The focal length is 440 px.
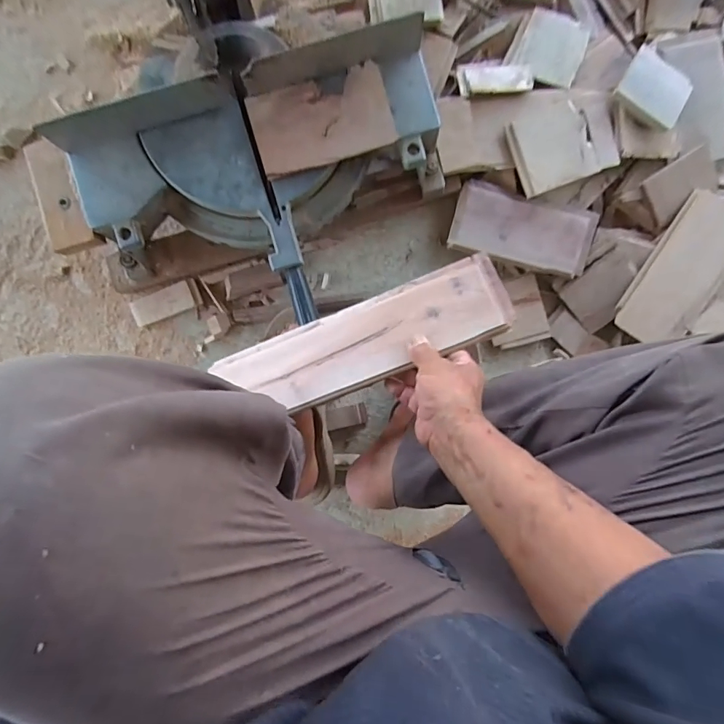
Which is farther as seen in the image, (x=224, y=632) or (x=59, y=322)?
(x=59, y=322)

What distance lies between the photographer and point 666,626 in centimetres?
24.7

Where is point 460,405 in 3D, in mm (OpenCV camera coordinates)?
(90, 39, 396)

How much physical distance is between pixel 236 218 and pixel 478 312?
0.318 metres

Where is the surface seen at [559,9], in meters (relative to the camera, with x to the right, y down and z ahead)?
(0.268, -0.477, 0.591)

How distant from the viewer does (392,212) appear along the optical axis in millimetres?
616

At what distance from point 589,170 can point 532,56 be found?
0.587 feet

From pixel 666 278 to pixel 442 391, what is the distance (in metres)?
0.404

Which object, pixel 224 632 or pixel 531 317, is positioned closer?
pixel 224 632

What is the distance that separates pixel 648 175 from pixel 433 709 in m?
0.680

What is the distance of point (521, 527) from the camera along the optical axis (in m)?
0.325

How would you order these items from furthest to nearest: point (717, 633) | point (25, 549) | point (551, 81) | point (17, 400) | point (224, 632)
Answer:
point (551, 81)
point (717, 633)
point (224, 632)
point (17, 400)
point (25, 549)

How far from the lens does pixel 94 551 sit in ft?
0.500

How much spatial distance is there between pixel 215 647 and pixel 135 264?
1.717ft

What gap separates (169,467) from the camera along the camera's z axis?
0.601 feet

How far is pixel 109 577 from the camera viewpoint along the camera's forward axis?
0.156 meters

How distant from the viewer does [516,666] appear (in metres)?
0.267

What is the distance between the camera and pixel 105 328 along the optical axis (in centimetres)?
64.2

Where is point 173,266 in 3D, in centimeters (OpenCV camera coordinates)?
(-26.5, -13.5, 61.2)

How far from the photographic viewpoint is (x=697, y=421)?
1.120 feet

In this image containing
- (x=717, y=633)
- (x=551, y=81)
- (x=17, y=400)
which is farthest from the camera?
(x=551, y=81)

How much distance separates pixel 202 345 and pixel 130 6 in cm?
50.1

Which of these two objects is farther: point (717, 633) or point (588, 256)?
point (588, 256)
